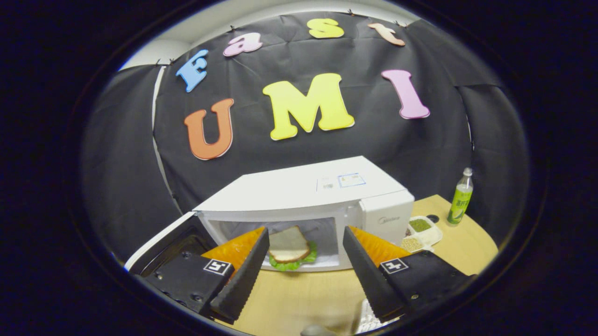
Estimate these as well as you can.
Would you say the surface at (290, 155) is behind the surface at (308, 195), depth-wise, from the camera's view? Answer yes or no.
Yes.

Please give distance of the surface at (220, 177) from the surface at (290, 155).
39.4 cm.

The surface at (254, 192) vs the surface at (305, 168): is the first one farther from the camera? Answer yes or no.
No.

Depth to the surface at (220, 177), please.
69.3 cm.

